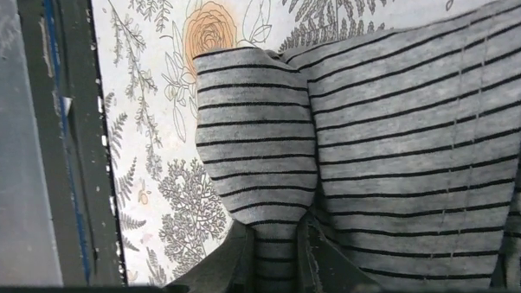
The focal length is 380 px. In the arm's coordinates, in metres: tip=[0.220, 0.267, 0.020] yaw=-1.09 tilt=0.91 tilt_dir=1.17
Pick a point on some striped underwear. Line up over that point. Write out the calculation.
Striped underwear: pixel (425, 134)
Where the gripper would land: (306, 207)
Gap right in the image ≈ 0.055 m
Gap up in the image ≈ 0.038 m
Image right, in the arm's axes = (cos(yaw), sin(yaw)) = (cos(-1.09), sin(-1.09)) = (0.462, -0.887)
Image up, in the arm's axes = (-sin(yaw), cos(yaw)) = (0.887, 0.462)
Move = gap right × image right + gap up × image up = 0.055 × (0.462, -0.887) + 0.038 × (0.887, 0.462) = (0.059, -0.031) m
Goal = tip + move = (0.220, 0.267) + (0.059, -0.031) = (0.279, 0.236) m
Distance to move = √(0.059² + (-0.031)²) = 0.067 m
Lined up already (within 0.02 m)? 0.067 ≥ 0.02, so no
